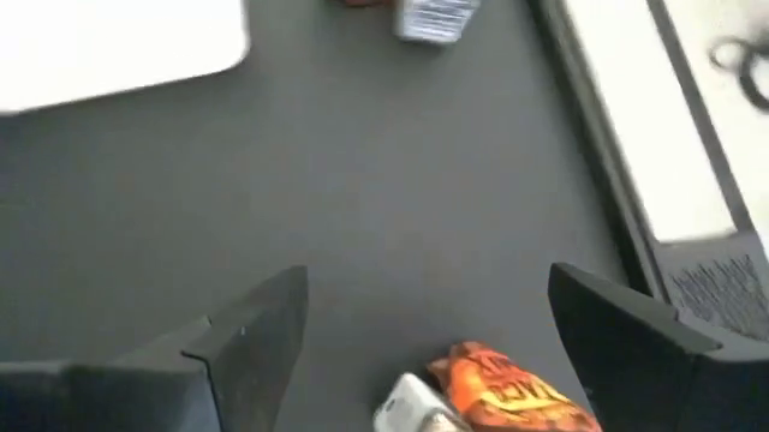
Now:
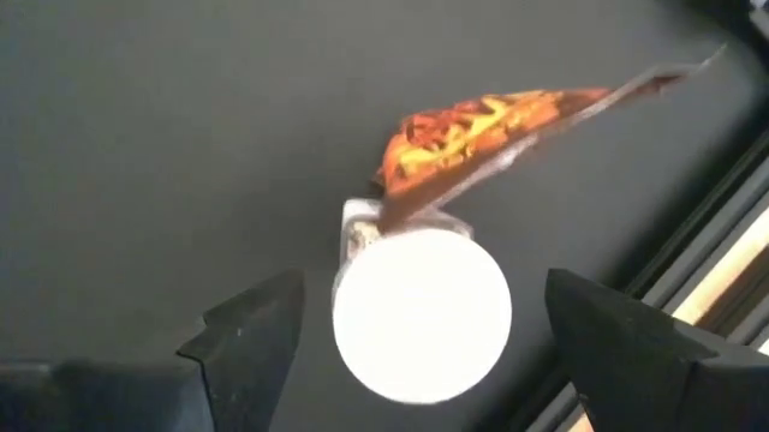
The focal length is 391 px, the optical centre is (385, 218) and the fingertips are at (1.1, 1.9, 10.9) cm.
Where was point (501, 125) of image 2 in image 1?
[544, 413]
